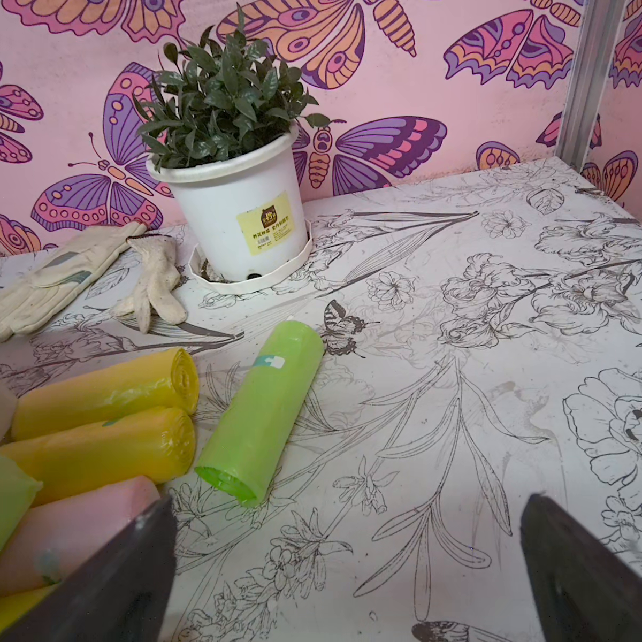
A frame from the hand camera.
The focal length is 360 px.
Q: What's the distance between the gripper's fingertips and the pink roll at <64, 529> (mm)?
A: 225
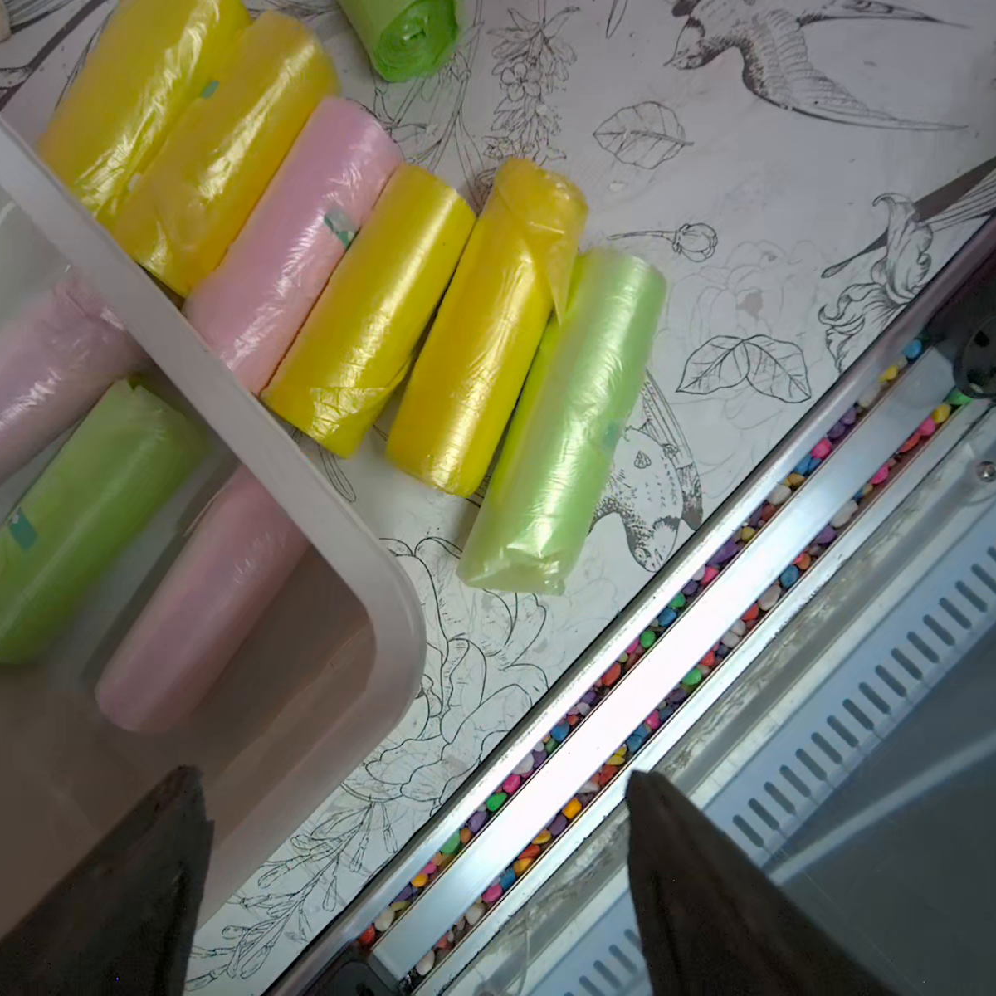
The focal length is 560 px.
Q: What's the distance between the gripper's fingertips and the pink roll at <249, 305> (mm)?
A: 222
